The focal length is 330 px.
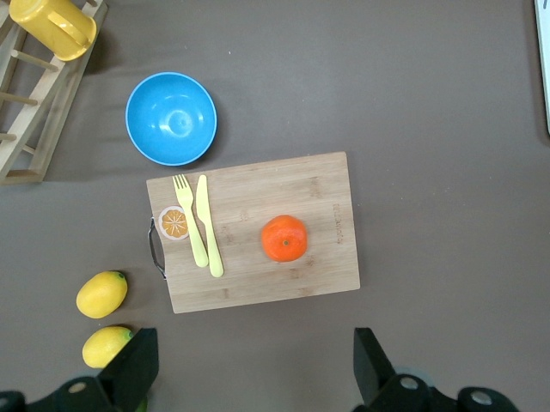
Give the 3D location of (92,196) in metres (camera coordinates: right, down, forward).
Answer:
(-0.312, -0.023, 0.556)

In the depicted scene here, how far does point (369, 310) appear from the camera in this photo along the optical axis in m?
0.590

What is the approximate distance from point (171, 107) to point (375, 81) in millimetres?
327

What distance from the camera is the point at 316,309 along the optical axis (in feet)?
1.932

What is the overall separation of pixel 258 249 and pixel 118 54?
384 millimetres

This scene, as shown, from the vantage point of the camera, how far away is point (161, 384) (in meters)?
0.610

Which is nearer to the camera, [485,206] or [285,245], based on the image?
[285,245]

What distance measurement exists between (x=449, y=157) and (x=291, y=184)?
0.872 ft

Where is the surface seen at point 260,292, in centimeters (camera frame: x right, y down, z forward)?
(-2.9, 14.2, 57.2)

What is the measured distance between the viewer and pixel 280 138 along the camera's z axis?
544 millimetres

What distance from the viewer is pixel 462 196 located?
1.838ft

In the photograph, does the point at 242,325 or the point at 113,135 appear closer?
the point at 113,135

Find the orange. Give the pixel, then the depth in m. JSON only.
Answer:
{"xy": [284, 239], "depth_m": 0.497}

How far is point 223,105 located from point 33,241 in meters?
0.402

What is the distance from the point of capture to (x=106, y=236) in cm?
56.7

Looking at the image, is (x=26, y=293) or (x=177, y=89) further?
(x=26, y=293)

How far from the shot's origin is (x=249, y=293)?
1.877ft

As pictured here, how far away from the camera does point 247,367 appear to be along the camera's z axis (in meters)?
0.605
